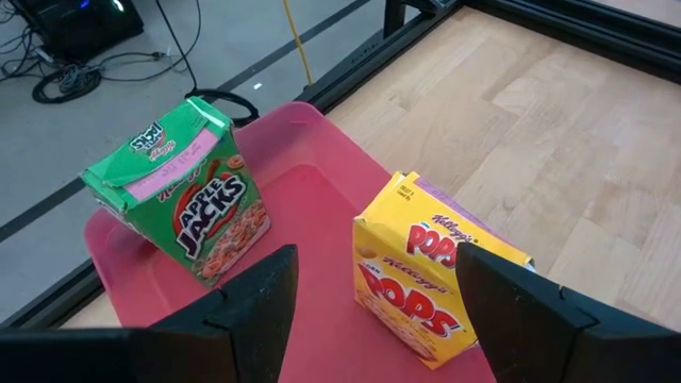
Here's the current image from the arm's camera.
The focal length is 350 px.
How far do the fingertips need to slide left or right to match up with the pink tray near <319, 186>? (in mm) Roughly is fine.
34 millimeters to the left.
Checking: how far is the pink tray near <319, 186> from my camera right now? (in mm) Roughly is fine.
About 313 millimeters.
